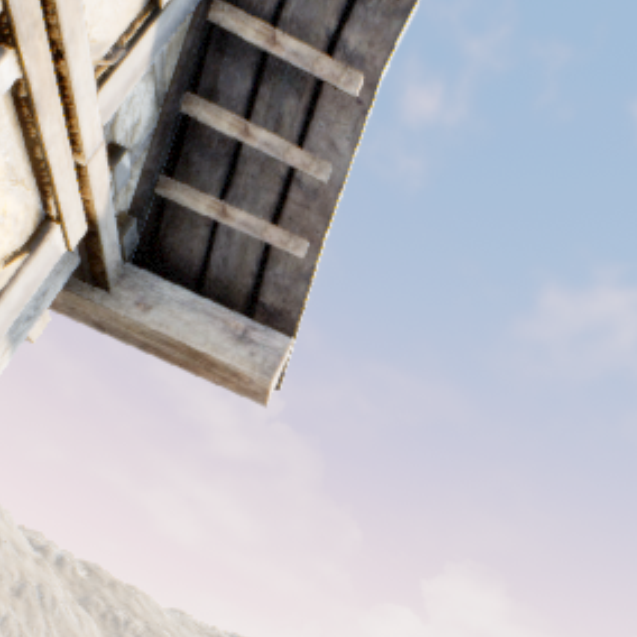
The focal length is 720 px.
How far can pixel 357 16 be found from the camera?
10.5 ft

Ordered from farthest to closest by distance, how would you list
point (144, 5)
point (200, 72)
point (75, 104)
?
point (200, 72)
point (144, 5)
point (75, 104)

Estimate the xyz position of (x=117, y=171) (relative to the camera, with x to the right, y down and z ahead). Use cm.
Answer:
(-72, -49, 291)

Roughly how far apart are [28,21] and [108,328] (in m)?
1.48

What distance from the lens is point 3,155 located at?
7.77 feet

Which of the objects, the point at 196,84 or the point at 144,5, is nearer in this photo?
the point at 144,5

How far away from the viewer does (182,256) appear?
343cm

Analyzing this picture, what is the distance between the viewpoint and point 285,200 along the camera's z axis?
132 inches

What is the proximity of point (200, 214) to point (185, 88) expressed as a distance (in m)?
0.49

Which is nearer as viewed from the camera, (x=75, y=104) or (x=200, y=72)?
(x=75, y=104)

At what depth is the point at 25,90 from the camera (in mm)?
2271

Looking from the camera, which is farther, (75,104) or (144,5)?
(144,5)

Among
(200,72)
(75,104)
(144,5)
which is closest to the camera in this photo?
(75,104)

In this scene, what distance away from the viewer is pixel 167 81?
323cm

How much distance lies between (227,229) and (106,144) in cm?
66

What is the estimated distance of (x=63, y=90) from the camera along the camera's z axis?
240 centimetres

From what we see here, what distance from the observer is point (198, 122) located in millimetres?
3352

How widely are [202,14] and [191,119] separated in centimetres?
39

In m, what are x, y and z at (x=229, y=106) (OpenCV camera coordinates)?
(-0.34, -0.83, 3.32)

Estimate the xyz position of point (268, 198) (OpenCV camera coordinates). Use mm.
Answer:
(-197, -474, 3352)

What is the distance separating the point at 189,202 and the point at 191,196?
30 millimetres

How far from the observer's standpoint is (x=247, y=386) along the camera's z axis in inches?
129

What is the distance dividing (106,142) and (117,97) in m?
0.22
